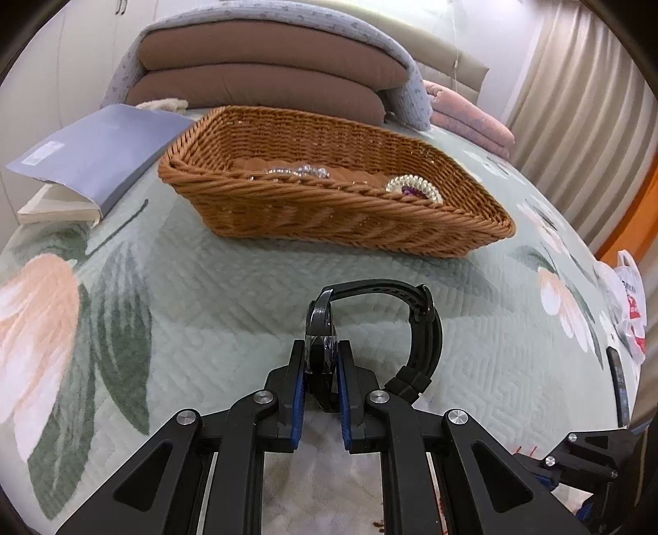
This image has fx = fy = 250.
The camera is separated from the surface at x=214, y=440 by six centimetres.
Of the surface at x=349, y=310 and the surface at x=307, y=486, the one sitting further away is the surface at x=349, y=310.
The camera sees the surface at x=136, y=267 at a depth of fourteen centimetres.
